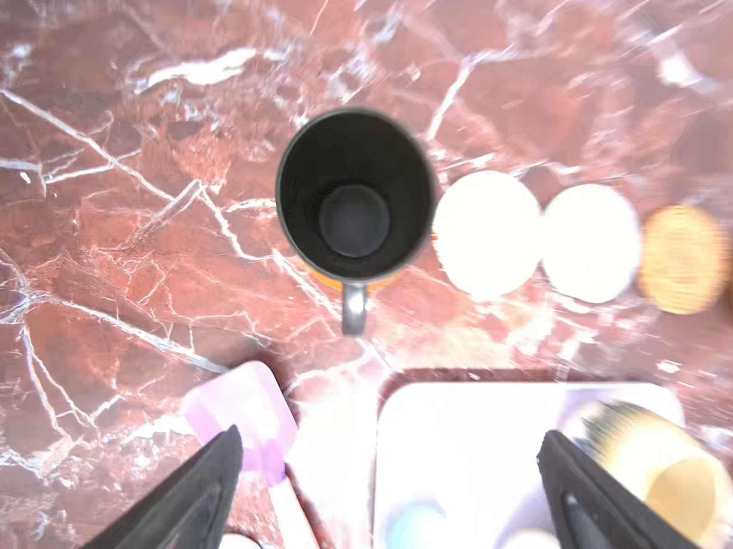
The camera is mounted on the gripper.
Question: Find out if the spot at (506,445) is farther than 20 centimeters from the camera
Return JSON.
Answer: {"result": true}

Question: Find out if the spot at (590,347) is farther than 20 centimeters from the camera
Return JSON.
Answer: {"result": true}

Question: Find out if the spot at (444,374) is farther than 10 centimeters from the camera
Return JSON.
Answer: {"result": true}

